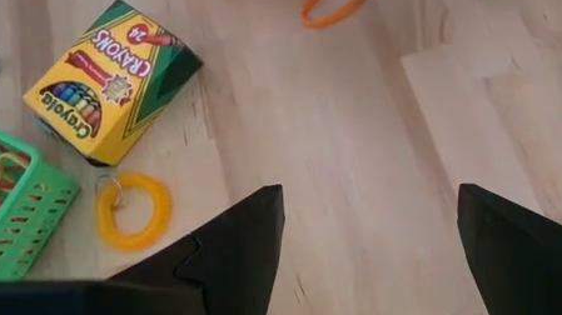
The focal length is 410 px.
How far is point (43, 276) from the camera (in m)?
0.263
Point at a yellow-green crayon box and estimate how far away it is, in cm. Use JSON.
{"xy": [105, 89], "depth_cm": 26.9}
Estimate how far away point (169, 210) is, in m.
0.267
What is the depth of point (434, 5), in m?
0.295
